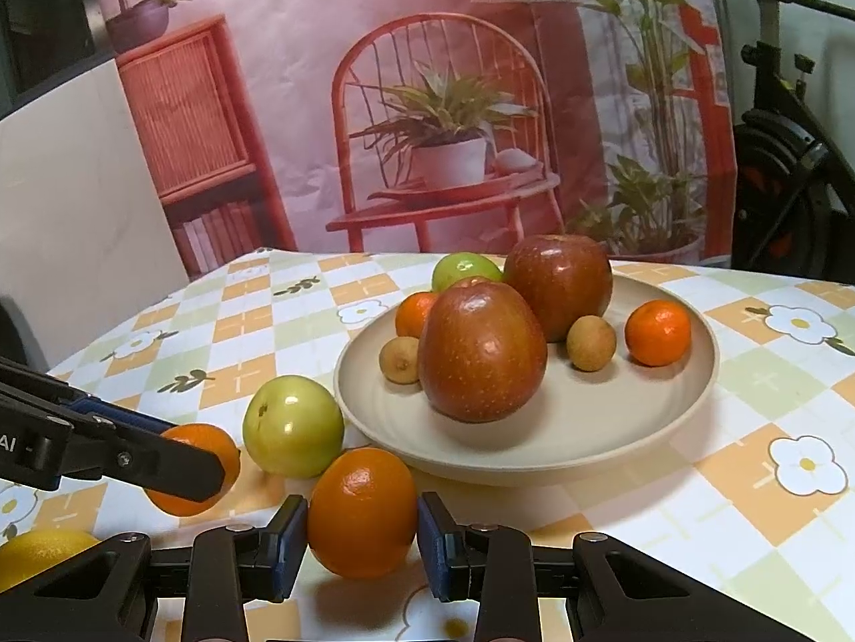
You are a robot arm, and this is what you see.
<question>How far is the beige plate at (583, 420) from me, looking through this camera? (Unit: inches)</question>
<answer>8.2 in.</answer>
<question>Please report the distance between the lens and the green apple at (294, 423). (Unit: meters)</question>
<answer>0.206 m.</answer>
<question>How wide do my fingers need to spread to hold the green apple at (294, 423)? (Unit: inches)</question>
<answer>1.7 in.</answer>
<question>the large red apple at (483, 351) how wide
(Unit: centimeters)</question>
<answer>5.7 cm.</answer>
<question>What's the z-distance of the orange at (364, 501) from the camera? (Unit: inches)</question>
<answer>5.4 in.</answer>
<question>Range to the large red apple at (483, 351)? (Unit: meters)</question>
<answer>0.198 m.</answer>
